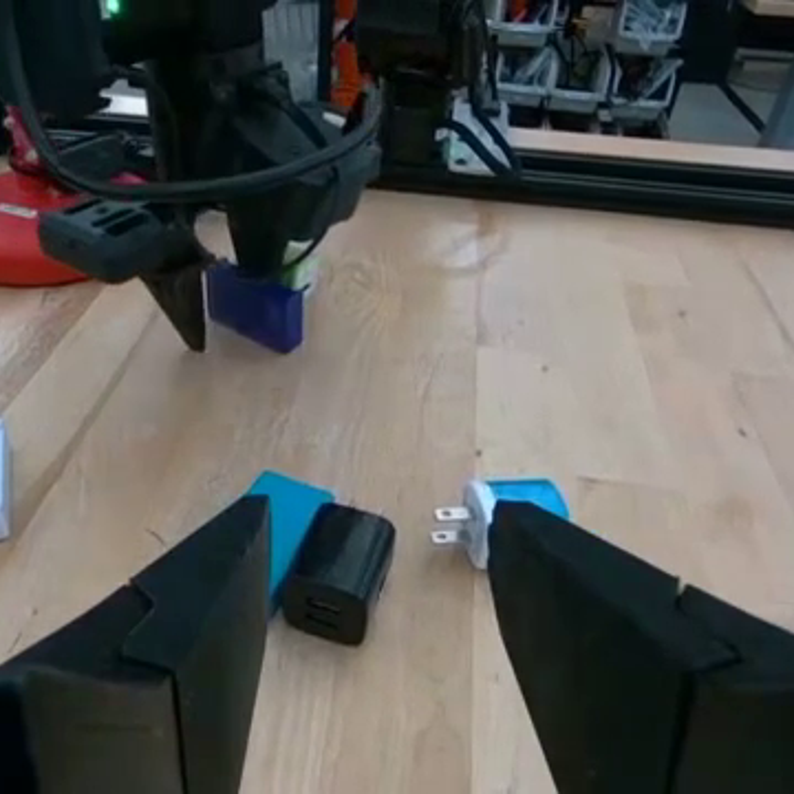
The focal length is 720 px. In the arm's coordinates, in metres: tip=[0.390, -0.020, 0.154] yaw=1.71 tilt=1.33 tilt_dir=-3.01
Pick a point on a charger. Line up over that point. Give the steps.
Charger: at (338, 567)
Going straight down, the gripper lands: below the picture
Error right in the picture ≈ 0.004 m
Error up in the picture ≈ 0.095 m
Picture right, in the arm's axes = (cos(yaw), sin(yaw)) = (cos(1.71), sin(1.71)) = (-0.139, 0.990)
Picture up, in the arm's axes = (-sin(yaw), cos(yaw)) = (-0.990, -0.139)
Move = error right · picture right + error up · picture up = 0.004 · (-0.139, 0.990) + 0.095 · (-0.990, -0.139) = (-0.095, -0.009) m
Target = tip + move = (0.390, -0.020) + (-0.095, -0.009) = (0.295, -0.029) m
Distance to move = √((-0.095)² + (-0.009)²) = 0.095 m
Lined up before the move (within 0.02 m)? 0.095 ≥ 0.02, so no
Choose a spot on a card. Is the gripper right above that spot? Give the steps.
Card: at (287, 519)
Going straight down, the gripper lands: below the picture
Error right in the picture ≈ -0.013 m
Error up in the picture ≈ 0.129 m
Picture right, in the arm's axes = (cos(yaw), sin(yaw)) = (cos(1.71), sin(1.71)) = (-0.139, 0.990)
Picture up, in the arm's axes = (-sin(yaw), cos(yaw)) = (-0.990, -0.139)
Move = error right · picture right + error up · picture up = -0.013 · (-0.139, 0.990) + 0.129 · (-0.990, -0.139) = (-0.126, -0.031) m
Target = tip + move = (0.390, -0.020) + (-0.126, -0.031) = (0.264, -0.051) m
Distance to move = √((-0.126)² + (-0.031)²) = 0.130 m
Lined up (within 0.02 m)? 0.130 ≥ 0.02, so no
